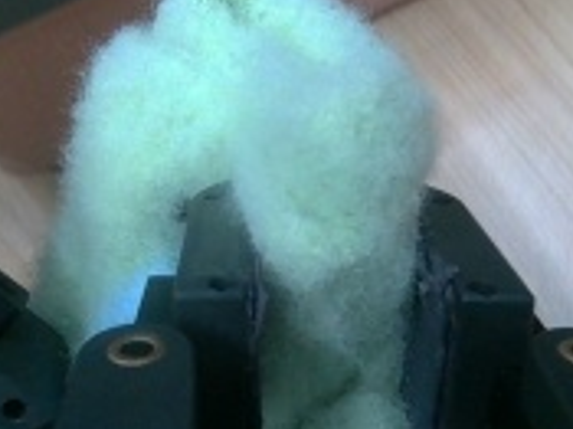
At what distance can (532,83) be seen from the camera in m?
0.252

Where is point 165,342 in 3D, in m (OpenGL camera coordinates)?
(-0.012, -0.012, -0.067)

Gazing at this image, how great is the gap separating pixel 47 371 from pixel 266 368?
2.8 centimetres

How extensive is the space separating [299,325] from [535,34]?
0.703ft

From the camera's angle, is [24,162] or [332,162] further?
[24,162]

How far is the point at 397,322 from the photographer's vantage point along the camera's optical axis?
86mm

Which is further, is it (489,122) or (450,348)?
(489,122)

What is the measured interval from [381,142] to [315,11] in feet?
0.067

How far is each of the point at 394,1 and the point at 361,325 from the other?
21.4 cm

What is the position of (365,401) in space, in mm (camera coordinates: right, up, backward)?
(9, -22, -85)

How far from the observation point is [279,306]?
0.083 meters

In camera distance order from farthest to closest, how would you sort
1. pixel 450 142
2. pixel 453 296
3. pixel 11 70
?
1. pixel 450 142
2. pixel 11 70
3. pixel 453 296

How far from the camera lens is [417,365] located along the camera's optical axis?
0.083 m

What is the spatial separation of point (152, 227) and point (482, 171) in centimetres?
17.1

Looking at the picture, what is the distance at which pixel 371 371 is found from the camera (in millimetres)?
86

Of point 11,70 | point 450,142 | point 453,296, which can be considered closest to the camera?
point 453,296

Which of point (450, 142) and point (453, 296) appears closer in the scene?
point (453, 296)

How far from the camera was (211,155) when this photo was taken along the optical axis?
0.087 metres

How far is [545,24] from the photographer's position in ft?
0.866

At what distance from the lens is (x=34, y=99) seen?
23.4cm

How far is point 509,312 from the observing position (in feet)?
0.240

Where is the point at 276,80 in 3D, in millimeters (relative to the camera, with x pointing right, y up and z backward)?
(-1, 15, -82)
